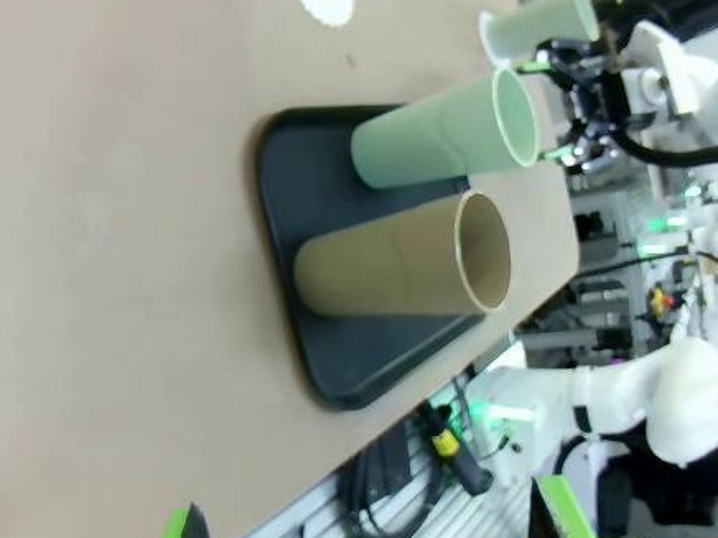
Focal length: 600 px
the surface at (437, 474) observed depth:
0.87 m
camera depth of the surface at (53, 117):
0.34 m
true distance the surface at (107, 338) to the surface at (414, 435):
0.56 m
